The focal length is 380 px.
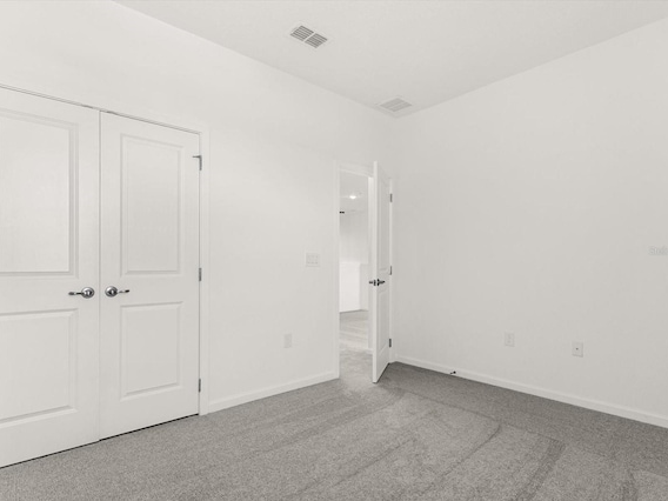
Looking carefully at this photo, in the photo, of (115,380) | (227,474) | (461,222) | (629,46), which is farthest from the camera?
(461,222)

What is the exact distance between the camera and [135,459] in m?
2.22

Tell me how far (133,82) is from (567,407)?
13.7 feet

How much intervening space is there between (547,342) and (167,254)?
3.32 m

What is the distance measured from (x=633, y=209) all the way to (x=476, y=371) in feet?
6.53

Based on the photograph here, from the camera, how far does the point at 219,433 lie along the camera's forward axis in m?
2.61

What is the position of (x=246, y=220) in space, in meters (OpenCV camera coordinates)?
(-0.75, -0.26, 3.22)

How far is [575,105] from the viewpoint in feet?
11.0

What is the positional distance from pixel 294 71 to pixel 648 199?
10.1 ft

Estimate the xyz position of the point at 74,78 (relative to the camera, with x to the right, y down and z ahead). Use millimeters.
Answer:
(-1655, -1099, 2356)

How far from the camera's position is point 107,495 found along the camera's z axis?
6.14 ft

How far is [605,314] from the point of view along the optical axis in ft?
10.5

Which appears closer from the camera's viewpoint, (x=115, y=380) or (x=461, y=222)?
(x=115, y=380)

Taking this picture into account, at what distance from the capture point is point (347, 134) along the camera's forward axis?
4115 mm

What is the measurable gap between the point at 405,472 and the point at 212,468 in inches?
43.2

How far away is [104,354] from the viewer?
2.46 metres

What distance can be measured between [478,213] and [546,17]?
69.0 inches

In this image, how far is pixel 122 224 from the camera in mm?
2551

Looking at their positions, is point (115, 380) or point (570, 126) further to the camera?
point (570, 126)

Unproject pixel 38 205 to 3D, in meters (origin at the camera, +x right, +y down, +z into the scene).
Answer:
(-1.79, -0.27, 2.22)

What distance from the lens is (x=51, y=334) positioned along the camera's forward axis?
2.26 meters

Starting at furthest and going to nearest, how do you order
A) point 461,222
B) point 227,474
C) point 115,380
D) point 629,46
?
1. point 461,222
2. point 629,46
3. point 115,380
4. point 227,474

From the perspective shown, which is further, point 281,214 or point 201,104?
point 281,214
